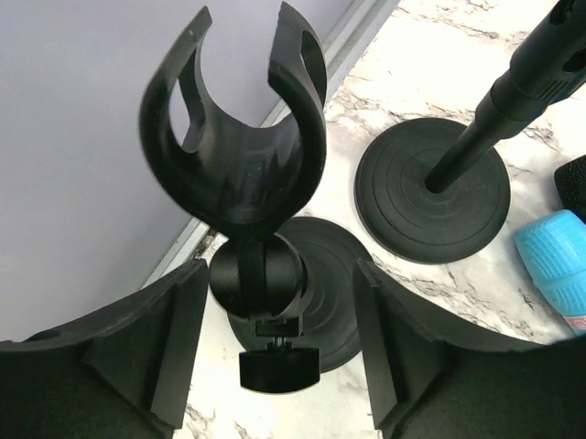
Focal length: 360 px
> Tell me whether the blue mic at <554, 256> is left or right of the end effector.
right
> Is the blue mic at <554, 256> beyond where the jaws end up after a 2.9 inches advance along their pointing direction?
no
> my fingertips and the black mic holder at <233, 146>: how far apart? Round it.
approx. 3 inches
